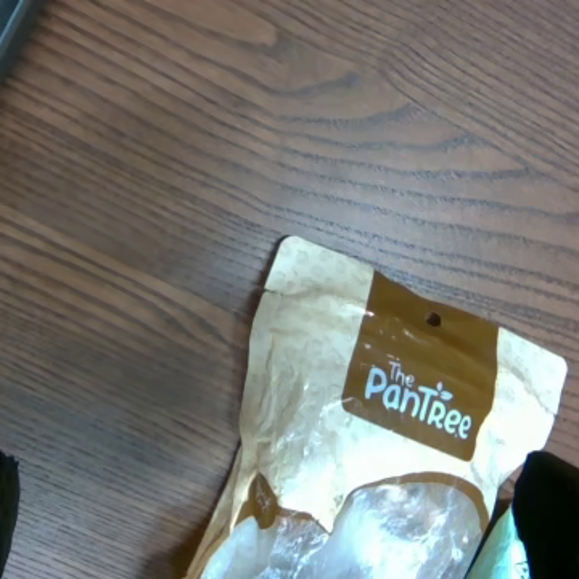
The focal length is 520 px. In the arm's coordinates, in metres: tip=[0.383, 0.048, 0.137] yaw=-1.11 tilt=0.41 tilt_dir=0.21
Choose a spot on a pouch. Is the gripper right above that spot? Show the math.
Pouch: pixel (418, 386)
Spot straight below the gripper: (222, 346)
Offset right in the picture ≈ 0.081 m
Offset up in the picture ≈ -0.012 m
Picture right, in the arm's axes = (cos(yaw), sin(yaw)) = (cos(-1.11), sin(-1.11)) = (0.445, -0.896)
Picture up, in the arm's axes = (-sin(yaw), cos(yaw)) = (0.896, 0.445)
Move = offset right × picture right + offset up × picture up = 0.081 × (0.445, -0.896) + (-0.012) × (0.896, 0.445) = (0.025, -0.078) m
Goal = tip + move = (0.383, 0.048) + (0.025, -0.078) = (0.408, -0.030) m
Distance to move = √(0.025² + (-0.078)²) = 0.082 m
Lined up (within 0.02 m)? 0.082 ≥ 0.02, so no
